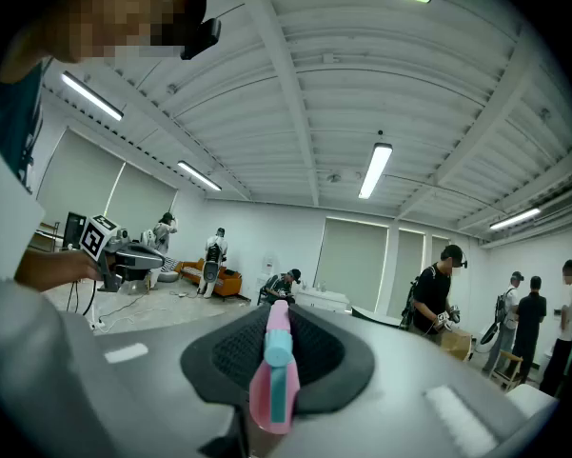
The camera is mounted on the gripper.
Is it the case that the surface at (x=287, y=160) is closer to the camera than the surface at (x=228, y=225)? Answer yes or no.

Yes.

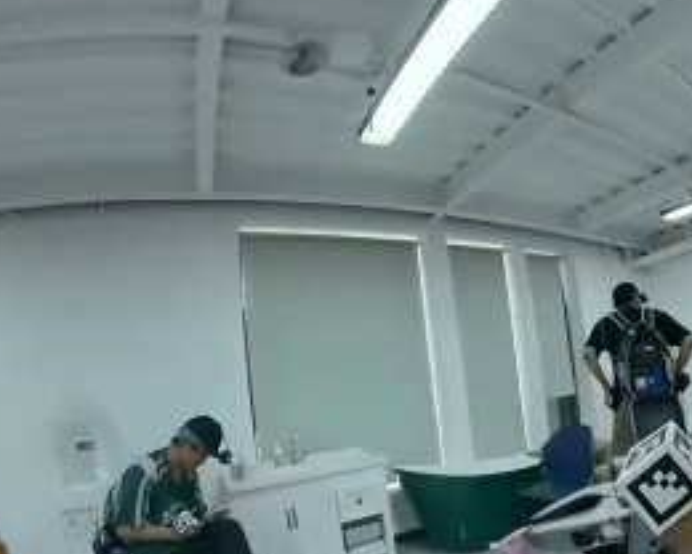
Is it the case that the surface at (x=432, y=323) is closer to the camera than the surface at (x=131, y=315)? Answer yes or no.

No.

